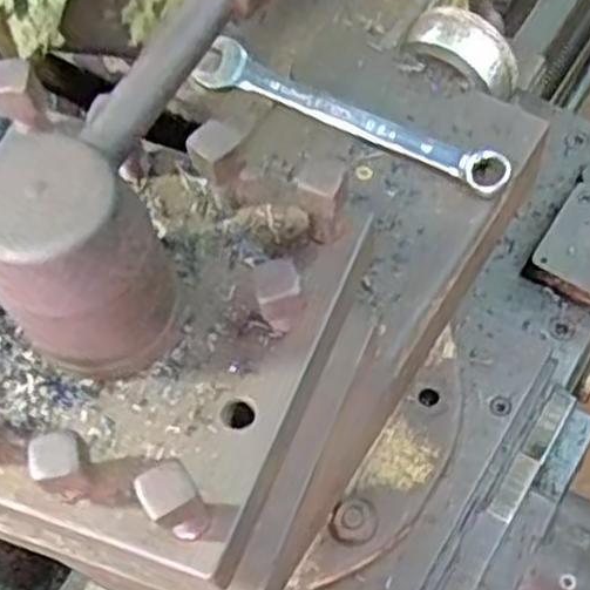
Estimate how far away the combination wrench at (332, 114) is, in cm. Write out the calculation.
Edges: (203, 57), (505, 186)
Real span across the line of sight ≈ 17.4 cm
Apparent span = √((505 − 203)² + (186 − 57)²) = 328 px
Focal length ≈ 900 px
Depth = focal length × real span / apparent span = 900 × 17.4 / 328 = 47.7 cm
